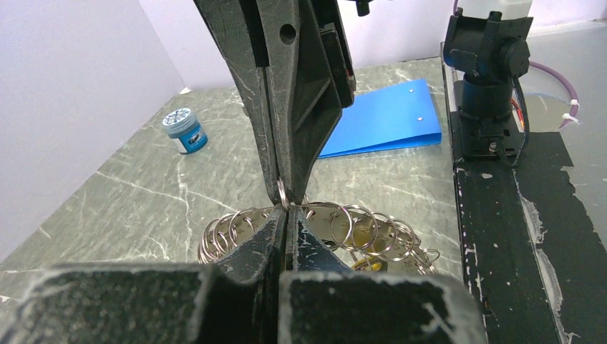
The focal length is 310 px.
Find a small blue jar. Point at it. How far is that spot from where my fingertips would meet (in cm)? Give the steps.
Where the fingertips would meet: at (290, 210), depth ≈ 14.9 cm
Small blue jar: at (182, 127), depth ≈ 58.3 cm
Ahead = object depth - fingertip depth = 58.3 - 14.9 = 43.4 cm
Right of the fingertips ≈ -22.2 cm
Down from the fingertips ≈ -10.6 cm
Distance = √(ahead² + right² + down²) = √(43.4² + (-22.2)² + (-10.6)²) = 49.9 cm
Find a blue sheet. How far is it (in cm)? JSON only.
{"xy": [389, 121], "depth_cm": 48.7}
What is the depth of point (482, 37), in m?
0.354
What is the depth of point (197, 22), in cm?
78.4
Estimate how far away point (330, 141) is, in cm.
50.8
